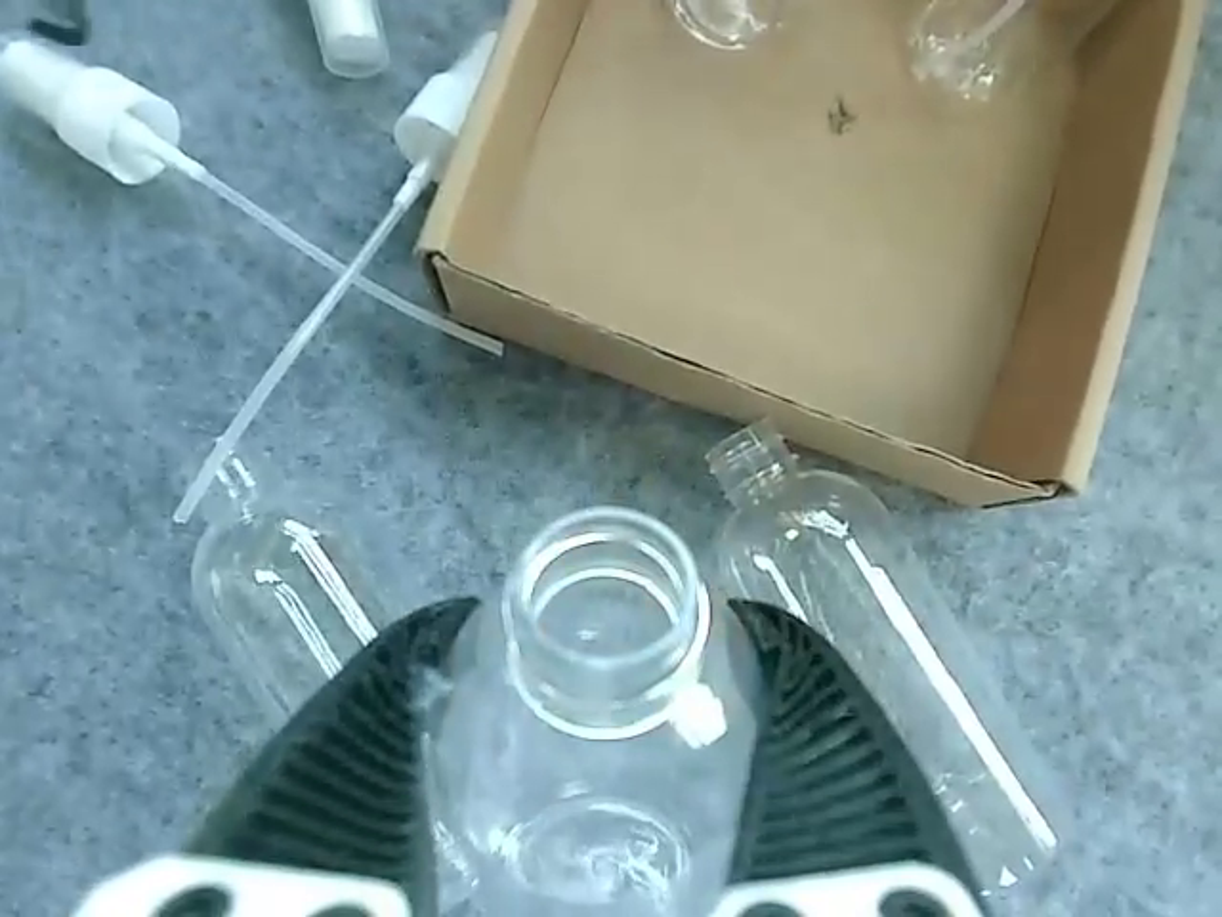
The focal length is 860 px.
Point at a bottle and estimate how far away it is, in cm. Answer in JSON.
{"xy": [808, 543], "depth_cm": 22.2}
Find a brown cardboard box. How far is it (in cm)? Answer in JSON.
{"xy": [905, 285], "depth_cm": 23.5}
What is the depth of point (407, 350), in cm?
22.3
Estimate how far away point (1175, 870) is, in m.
0.217
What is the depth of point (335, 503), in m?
0.215
